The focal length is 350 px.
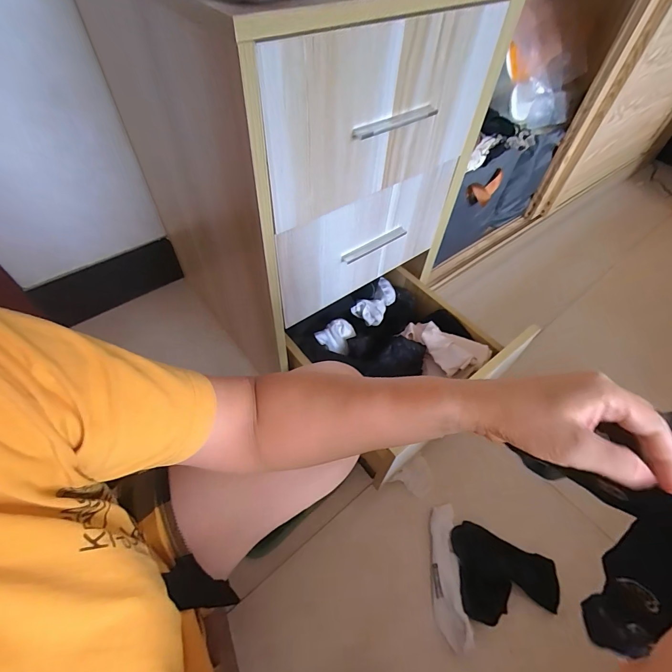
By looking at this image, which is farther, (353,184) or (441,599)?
(441,599)

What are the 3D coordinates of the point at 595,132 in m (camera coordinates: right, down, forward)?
(0.723, -0.566, 0.989)

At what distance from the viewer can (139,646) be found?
237 millimetres

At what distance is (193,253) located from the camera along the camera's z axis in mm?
988

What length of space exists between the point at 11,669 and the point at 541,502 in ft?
2.497

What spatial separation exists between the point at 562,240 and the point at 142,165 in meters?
1.381

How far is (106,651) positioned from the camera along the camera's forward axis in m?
0.222

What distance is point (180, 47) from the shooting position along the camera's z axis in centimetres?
42.5

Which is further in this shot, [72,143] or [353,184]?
[72,143]

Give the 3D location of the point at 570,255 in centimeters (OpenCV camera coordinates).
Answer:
(86.9, -29.9, 131.7)

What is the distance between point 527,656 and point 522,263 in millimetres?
1082

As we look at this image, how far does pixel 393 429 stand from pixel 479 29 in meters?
0.506

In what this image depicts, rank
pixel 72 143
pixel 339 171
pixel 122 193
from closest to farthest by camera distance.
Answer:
pixel 339 171
pixel 72 143
pixel 122 193

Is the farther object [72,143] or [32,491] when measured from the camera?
[72,143]

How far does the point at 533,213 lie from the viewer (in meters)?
1.151

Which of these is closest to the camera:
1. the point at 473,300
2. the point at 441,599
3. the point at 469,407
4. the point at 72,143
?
the point at 469,407

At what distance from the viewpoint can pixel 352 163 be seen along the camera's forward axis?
451 millimetres

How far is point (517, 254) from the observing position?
1.241 meters

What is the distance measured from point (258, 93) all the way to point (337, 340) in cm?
42.9

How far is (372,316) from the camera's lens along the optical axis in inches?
30.36

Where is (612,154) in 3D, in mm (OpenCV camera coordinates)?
(954, -625, 1224)

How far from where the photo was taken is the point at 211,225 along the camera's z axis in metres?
0.878

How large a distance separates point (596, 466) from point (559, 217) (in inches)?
55.16
